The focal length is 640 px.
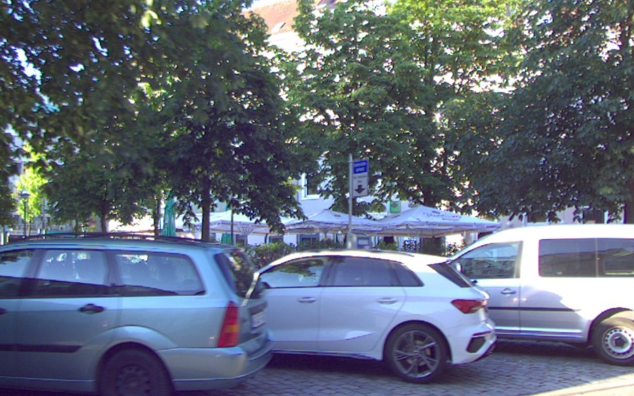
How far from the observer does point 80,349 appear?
5.14 metres

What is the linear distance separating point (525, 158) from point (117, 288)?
1157 centimetres

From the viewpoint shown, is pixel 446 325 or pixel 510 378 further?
pixel 510 378

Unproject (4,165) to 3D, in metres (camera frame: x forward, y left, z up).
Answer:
(10.23, 5.20, 0.53)

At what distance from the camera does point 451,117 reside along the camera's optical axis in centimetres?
1795

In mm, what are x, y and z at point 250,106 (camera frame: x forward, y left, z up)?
(15812, 1660, 2152)

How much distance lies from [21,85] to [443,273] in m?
8.66

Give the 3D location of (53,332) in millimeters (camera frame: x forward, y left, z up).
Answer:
(5141, 2215, -1080)

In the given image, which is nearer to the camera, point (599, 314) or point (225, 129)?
point (599, 314)

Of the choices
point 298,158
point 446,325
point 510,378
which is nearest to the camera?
point 446,325

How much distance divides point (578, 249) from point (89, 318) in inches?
270

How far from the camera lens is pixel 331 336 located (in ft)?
24.0

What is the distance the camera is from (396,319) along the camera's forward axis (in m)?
7.42

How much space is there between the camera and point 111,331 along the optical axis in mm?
5108

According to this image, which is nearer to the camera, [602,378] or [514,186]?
[602,378]

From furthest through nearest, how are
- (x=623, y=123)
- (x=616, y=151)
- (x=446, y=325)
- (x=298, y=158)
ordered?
(x=298, y=158), (x=623, y=123), (x=616, y=151), (x=446, y=325)

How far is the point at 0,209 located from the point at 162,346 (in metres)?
32.0

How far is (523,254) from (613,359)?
5.59 feet

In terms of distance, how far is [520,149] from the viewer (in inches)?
606

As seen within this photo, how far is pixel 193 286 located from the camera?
16.6 feet

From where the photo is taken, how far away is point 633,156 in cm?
1513

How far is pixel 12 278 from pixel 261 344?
3.11m

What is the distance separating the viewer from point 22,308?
5.23 meters
